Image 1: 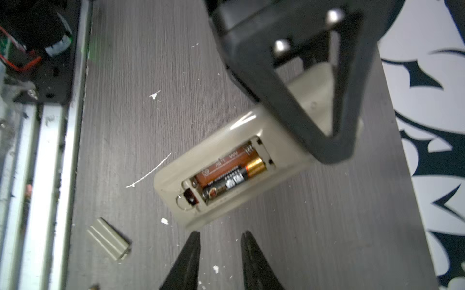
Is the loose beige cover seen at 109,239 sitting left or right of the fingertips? left
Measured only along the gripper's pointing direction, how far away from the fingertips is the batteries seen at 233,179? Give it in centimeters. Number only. 2.1
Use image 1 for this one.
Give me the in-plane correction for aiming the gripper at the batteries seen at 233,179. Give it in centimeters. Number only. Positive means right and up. +0.9, +2.4
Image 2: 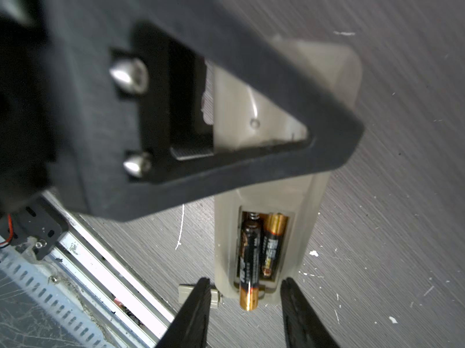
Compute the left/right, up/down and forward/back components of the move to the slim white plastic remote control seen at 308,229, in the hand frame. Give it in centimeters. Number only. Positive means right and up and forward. +3.0, +2.6, +0.9
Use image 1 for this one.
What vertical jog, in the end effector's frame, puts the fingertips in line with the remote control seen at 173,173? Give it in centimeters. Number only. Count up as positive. +2.6
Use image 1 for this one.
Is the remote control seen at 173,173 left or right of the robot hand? left
